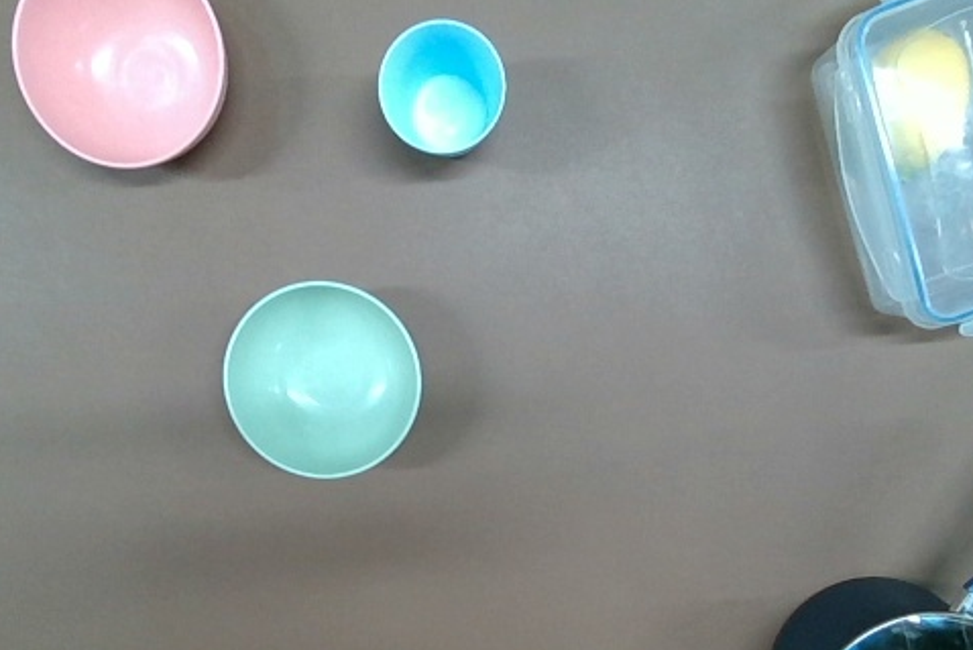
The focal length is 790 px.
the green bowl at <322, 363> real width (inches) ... 5.3
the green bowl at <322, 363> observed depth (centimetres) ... 56.8
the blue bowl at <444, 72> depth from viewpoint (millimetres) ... 539
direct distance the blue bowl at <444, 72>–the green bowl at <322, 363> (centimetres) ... 21.9
